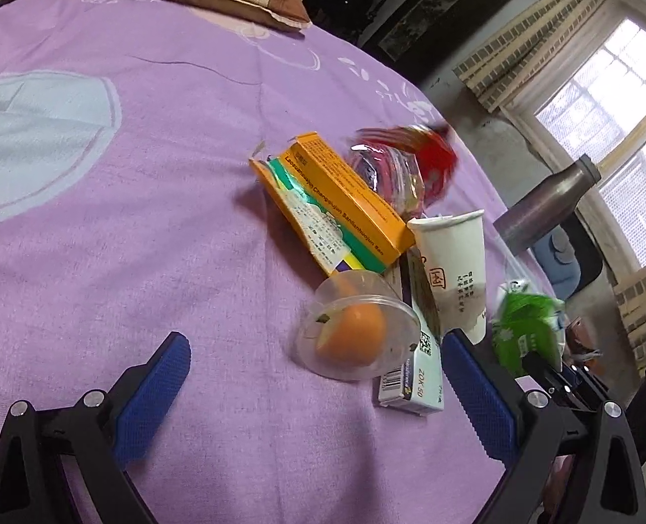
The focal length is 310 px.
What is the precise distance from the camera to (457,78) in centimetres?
147.3

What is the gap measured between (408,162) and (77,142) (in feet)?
0.736

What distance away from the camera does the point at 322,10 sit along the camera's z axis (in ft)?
5.913

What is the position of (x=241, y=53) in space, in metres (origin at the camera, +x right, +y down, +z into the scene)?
(-0.099, -0.253, 0.305)

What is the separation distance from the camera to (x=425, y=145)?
9.37 inches

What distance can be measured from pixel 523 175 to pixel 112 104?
58.85 inches

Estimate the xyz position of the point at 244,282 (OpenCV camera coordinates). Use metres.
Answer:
(-0.039, 0.011, 0.151)

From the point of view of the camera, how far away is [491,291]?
0.315 m

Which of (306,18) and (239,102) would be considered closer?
(239,102)

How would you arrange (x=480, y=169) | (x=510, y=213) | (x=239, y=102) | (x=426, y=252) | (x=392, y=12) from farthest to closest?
(x=392, y=12), (x=480, y=169), (x=510, y=213), (x=239, y=102), (x=426, y=252)

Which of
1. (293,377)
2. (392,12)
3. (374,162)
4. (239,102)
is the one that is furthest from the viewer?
(392,12)

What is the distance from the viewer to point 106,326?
10.0 cm

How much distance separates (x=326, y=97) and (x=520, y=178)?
4.057 ft

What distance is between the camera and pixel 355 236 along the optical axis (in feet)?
0.621

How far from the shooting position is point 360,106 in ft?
1.313

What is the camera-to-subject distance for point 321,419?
0.133m

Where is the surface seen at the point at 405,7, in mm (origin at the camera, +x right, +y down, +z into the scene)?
(587, -1744, 1539)

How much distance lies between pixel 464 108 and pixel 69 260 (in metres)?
1.824

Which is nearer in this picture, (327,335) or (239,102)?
(327,335)

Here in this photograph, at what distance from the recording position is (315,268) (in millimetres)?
184

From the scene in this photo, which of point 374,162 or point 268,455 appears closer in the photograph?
point 268,455

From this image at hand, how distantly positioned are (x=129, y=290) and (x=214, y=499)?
9.4cm

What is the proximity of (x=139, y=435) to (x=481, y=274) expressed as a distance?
0.596ft
